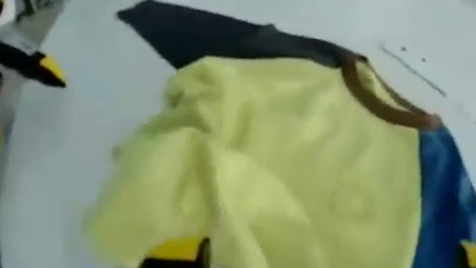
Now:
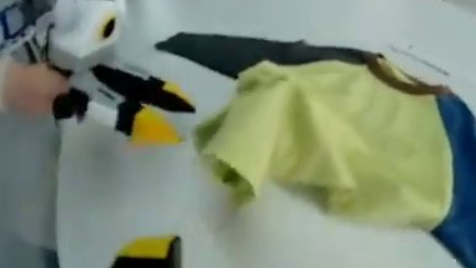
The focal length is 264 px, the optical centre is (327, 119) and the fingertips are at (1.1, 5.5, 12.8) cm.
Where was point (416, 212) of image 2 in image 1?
out of view
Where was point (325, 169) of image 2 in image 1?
[234, 247]
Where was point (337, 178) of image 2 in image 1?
[248, 264]
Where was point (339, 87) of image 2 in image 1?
[299, 99]
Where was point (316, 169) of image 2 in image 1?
[225, 243]
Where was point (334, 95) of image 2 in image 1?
[287, 114]
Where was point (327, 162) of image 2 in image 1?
[237, 242]
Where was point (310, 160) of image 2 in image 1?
[218, 230]
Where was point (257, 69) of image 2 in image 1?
[195, 69]
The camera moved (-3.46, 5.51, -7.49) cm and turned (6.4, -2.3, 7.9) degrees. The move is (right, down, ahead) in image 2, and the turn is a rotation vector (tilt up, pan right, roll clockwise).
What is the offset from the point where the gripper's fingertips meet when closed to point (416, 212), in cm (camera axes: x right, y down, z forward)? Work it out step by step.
Same point in image 1: out of view, so can't triangulate
Depth ≈ 18.9 cm
Right of the camera ≈ 6.9 cm
Down from the camera ≈ 7.2 cm
Offset = (right, down, depth) - fingertips = (6.9, 7.2, 18.9) - (1.1, 5.5, 12.8) = (5.8, 1.7, 6.1) cm
Between the fingers? no
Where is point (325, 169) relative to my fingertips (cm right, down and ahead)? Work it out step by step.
Same point in image 1: (234, 247)
Lens distortion: too large to triangulate
Depth ≈ 19.5 cm
Right of the camera = (x - centre x) × depth / focal length = (325 - 327) × 19.5 / 264 = -0.1 cm
Down from the camera = (y - centre y) × depth / focal length = (169 - 119) × 19.5 / 264 = 3.7 cm
Offset = (right, down, depth) - fingertips = (-0.1, 3.7, 19.5) - (1.1, 5.5, 12.8) = (-1.2, -1.8, 6.7) cm
Between the fingers? no
